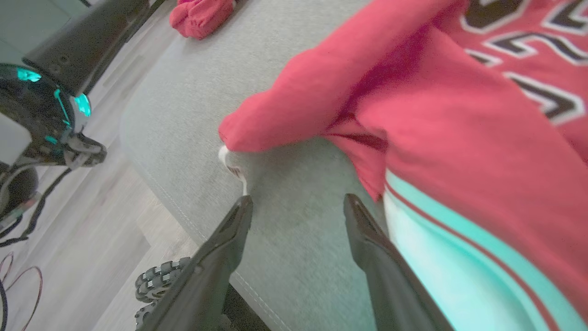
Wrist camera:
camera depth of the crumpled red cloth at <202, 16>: 304 millimetres
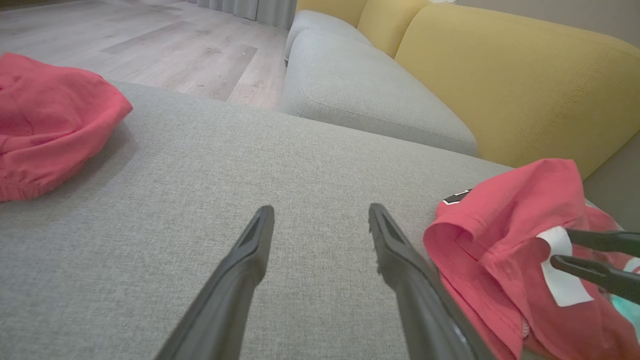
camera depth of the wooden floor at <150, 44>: 1495 millimetres
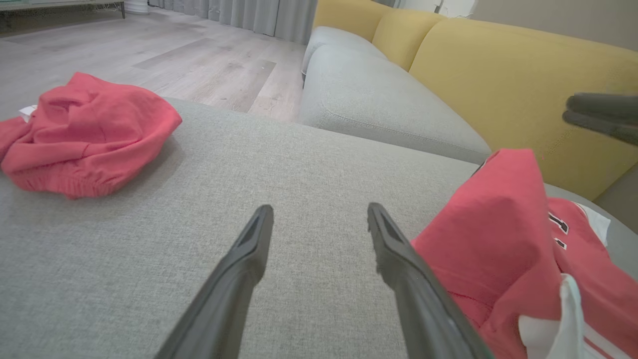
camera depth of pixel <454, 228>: 179 millimetres
